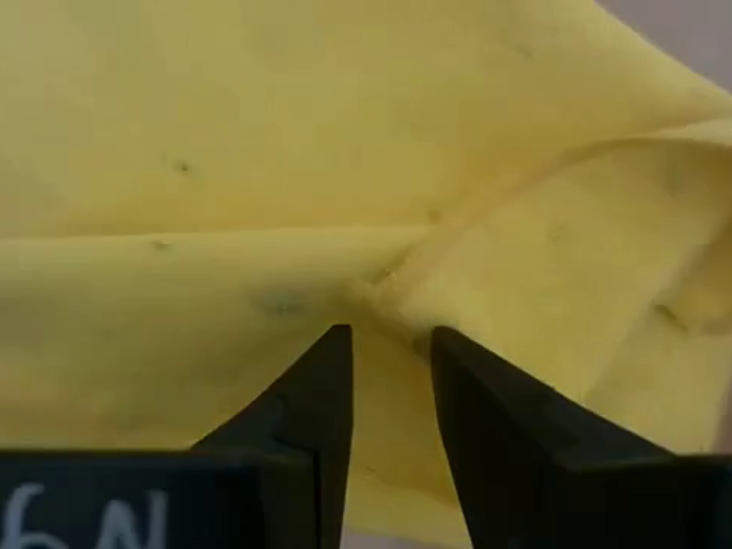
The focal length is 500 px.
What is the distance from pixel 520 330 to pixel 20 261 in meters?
0.127

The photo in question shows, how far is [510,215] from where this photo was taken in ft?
0.465

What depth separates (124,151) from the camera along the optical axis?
0.118 m

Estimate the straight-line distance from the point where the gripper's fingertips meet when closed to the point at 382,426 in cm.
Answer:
3.5

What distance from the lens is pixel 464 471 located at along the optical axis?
7.9 centimetres

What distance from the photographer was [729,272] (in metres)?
0.162

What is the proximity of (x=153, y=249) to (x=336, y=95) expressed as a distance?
63 millimetres

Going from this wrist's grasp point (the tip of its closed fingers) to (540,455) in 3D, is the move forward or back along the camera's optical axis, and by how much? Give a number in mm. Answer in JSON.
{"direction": "back", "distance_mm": 50}

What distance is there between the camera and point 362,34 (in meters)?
0.134

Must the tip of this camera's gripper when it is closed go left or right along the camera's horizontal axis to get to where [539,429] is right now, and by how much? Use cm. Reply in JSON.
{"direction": "right", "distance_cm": 1.9}

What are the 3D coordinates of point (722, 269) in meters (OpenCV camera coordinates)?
(0.112, -0.002, 0.163)

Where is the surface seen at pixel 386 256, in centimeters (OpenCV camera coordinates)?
(0.5, -0.5, 13.0)

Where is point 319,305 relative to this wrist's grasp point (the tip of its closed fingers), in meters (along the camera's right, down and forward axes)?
(-0.015, -0.010, 0.018)

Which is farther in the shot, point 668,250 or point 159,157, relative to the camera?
point 668,250

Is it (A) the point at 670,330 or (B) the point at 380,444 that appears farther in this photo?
(A) the point at 670,330

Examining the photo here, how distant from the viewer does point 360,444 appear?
0.136 meters

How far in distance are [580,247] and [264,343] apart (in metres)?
0.094

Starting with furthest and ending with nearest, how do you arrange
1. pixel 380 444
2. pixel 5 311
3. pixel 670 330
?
pixel 670 330, pixel 380 444, pixel 5 311

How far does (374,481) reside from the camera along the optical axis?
13.8 centimetres

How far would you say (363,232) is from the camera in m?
0.132

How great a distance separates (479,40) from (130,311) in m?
0.119

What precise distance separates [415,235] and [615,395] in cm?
8.7

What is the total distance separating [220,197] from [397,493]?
95mm

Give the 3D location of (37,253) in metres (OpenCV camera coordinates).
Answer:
(-0.076, -0.005, 0.109)

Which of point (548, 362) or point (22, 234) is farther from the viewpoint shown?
point (548, 362)

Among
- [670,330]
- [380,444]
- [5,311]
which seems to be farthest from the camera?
[670,330]

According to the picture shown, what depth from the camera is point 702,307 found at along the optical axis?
0.166m
